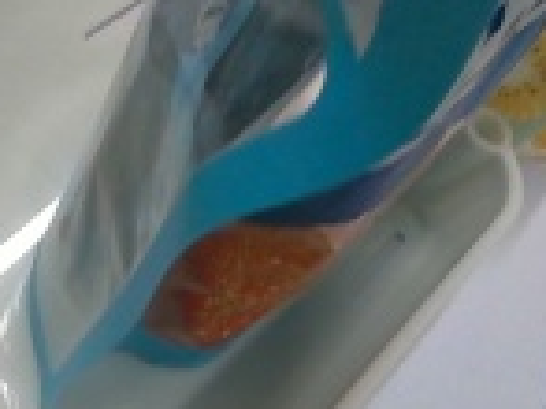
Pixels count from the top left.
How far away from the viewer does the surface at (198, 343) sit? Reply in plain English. Depth: 0.206 m.
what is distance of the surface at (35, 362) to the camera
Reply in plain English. 0.211 m or so.
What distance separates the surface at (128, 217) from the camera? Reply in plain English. It's about 0.150 m away.
